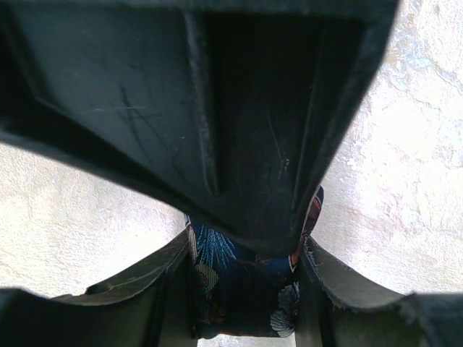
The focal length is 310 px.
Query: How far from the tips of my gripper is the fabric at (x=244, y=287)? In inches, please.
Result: 1.7 inches.
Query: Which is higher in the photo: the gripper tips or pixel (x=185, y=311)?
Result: The gripper tips.
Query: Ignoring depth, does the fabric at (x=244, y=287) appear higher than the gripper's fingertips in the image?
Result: No.
